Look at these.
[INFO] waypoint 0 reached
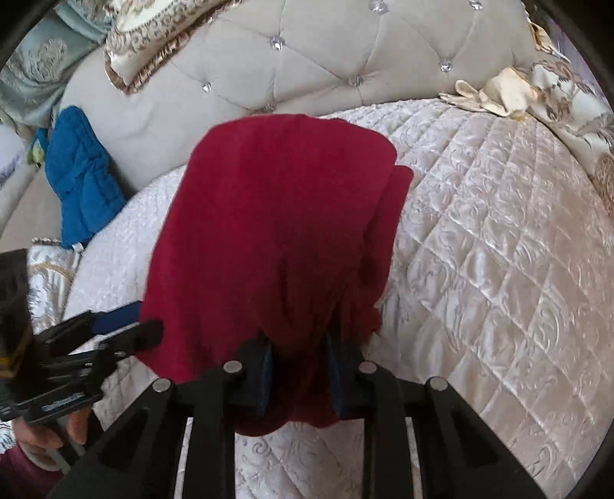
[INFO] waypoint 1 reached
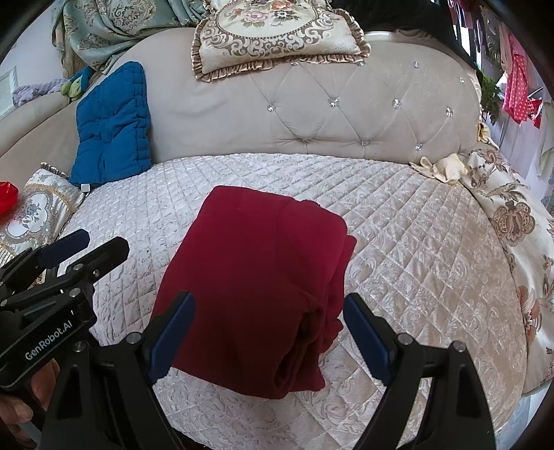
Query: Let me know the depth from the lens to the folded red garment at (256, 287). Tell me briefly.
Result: Somewhere near 184 mm.
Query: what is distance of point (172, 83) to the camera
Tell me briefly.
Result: Somewhere near 497 mm.
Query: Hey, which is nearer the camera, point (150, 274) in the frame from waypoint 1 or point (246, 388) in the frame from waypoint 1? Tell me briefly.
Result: point (246, 388) in the frame from waypoint 1
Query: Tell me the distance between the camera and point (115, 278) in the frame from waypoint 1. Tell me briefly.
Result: It's 297 mm away.
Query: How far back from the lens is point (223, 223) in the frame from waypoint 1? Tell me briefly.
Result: 261 mm.
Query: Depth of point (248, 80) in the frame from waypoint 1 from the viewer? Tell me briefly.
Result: Depth: 453 mm.
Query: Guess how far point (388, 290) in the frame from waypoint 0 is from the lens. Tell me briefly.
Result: About 146 mm from the camera.
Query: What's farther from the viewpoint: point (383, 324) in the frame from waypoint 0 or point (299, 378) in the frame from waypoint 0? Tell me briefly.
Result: Point (383, 324) in the frame from waypoint 0 sits farther back.
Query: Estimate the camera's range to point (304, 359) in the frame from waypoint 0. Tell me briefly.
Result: 102 mm.
